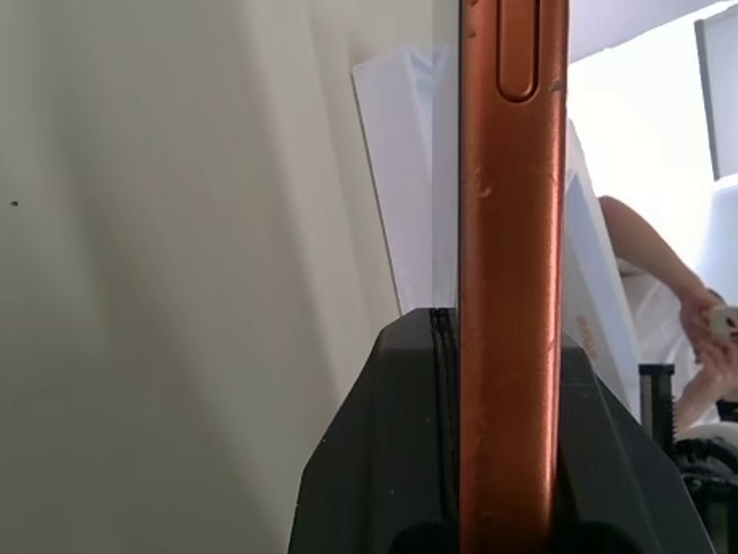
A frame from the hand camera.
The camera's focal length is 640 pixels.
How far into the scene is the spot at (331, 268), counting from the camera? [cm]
Its depth is about 17.8cm.
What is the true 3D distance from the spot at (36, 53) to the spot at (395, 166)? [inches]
Around 5.3in, point to point.
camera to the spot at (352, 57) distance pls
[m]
Roughly 0.226m.
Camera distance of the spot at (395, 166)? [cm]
The spot at (395, 166) sits about 22.9cm away.
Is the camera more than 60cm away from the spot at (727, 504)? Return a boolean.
False
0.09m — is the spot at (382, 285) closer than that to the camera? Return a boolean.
False
